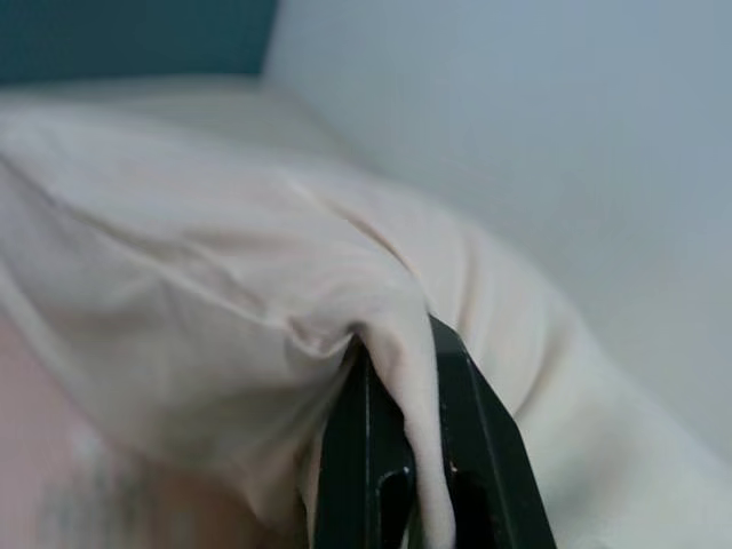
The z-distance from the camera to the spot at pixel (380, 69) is 0.842 m.
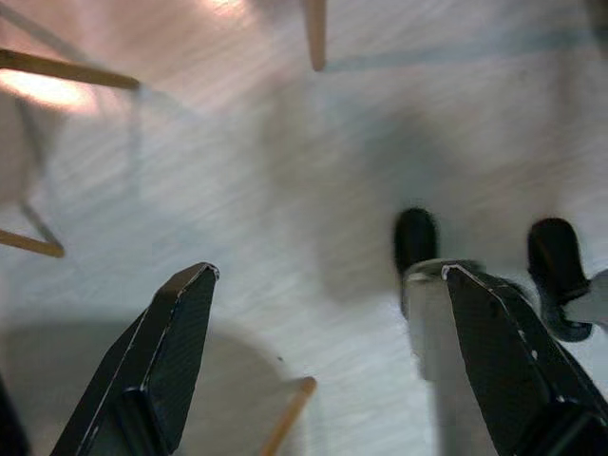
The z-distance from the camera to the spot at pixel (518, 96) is 0.559 m.
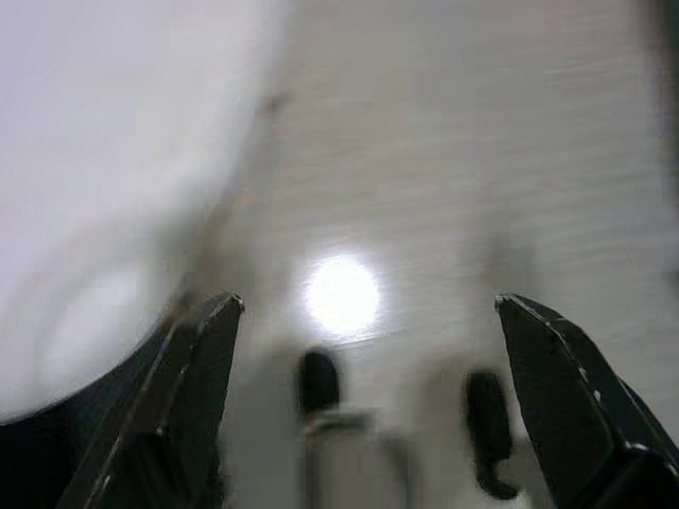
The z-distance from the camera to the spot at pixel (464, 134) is 0.774 m.
